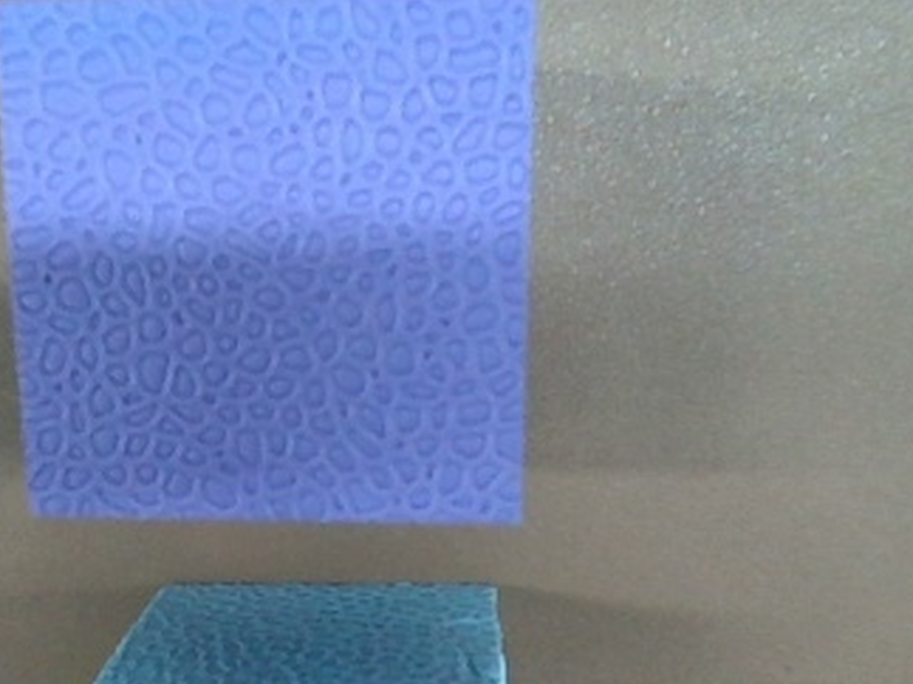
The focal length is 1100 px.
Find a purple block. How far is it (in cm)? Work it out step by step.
Location: (267, 187)
Endpoints: (12, 255), (527, 255)
Size in the image = 527 - 12 = 515 px
Physical size ≈ 8.1 cm
Distance from the camera = focal length · physical size / size in the image = 1100 · 8.1 / 515 = 17.3 cm
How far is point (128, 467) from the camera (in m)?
0.181
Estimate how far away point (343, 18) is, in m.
0.163
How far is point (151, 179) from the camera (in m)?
0.169
